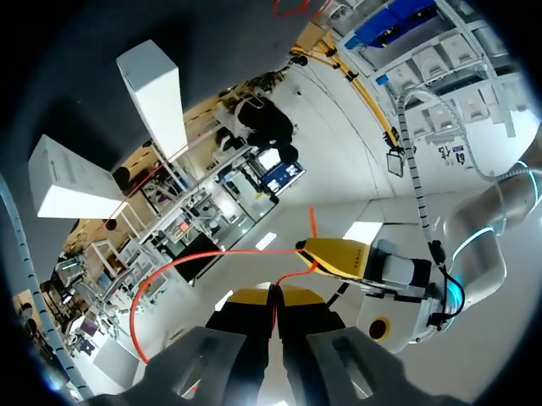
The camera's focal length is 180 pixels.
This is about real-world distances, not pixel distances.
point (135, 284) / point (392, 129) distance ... 578 cm
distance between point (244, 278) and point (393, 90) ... 430 cm
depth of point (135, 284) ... 318 cm
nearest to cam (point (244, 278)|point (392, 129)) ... point (392, 129)
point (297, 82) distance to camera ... 221 cm
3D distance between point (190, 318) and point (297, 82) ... 558 cm
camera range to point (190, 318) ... 360 cm
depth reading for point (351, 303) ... 158 cm
